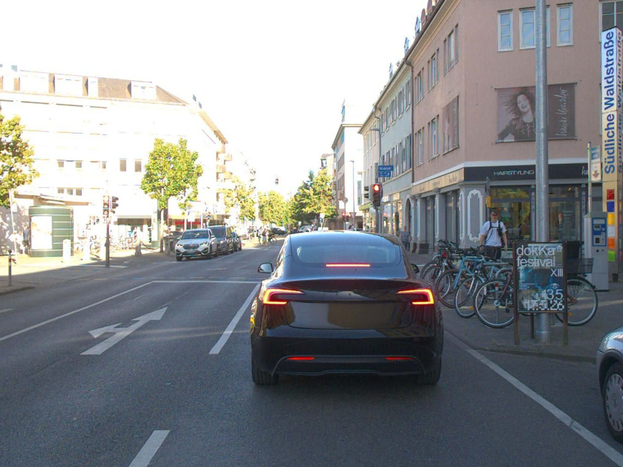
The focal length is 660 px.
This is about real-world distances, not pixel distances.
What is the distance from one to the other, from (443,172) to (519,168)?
205 inches

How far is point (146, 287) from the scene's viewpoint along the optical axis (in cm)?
1767

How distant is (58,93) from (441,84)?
2402 inches

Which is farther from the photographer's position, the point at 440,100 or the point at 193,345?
the point at 440,100

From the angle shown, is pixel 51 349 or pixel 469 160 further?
pixel 469 160

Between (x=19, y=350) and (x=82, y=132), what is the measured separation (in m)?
76.3

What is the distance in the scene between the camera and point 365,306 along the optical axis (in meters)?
5.73

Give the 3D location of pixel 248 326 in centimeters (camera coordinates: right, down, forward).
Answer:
(-99, 140, 1047)

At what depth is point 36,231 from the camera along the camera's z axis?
3638cm

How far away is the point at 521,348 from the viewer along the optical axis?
819 cm

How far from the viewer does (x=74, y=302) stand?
581 inches

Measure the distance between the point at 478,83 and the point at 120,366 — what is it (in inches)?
897

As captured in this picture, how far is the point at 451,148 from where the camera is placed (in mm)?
29733

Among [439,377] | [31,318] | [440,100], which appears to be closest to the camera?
[439,377]

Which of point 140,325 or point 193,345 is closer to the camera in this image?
point 193,345

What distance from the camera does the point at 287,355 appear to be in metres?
5.73

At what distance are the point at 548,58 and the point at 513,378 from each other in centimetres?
408

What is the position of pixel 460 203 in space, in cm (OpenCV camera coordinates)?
(629, -122, 2776)

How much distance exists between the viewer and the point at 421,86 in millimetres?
37807

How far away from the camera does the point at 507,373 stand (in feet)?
22.8

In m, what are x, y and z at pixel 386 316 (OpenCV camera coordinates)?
(0.64, 0.66, 5.58)

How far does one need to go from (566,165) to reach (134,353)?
71.7 feet

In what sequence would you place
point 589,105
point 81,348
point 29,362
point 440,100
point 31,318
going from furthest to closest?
point 440,100
point 589,105
point 31,318
point 81,348
point 29,362
